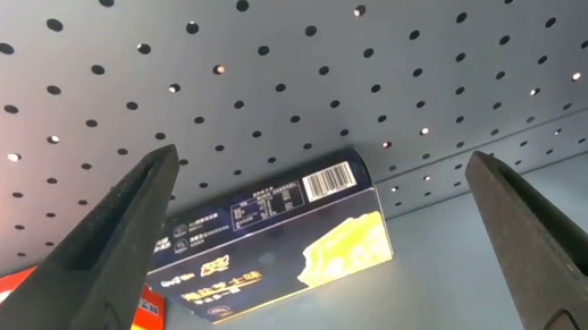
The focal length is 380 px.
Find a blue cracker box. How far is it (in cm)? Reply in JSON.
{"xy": [286, 235], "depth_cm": 23.7}
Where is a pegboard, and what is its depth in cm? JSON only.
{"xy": [261, 69], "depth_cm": 19.7}
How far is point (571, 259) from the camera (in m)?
0.09
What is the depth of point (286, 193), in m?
0.24
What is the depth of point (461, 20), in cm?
19.6
